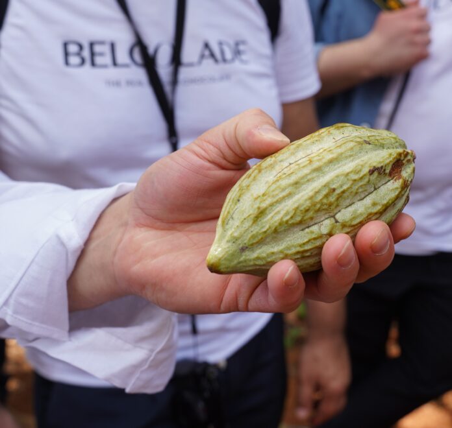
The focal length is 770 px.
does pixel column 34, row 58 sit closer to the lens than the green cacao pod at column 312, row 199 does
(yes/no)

No.

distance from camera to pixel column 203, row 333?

56.0 cm.

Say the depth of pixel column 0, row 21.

49.5 cm.

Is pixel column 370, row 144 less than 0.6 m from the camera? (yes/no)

Yes.

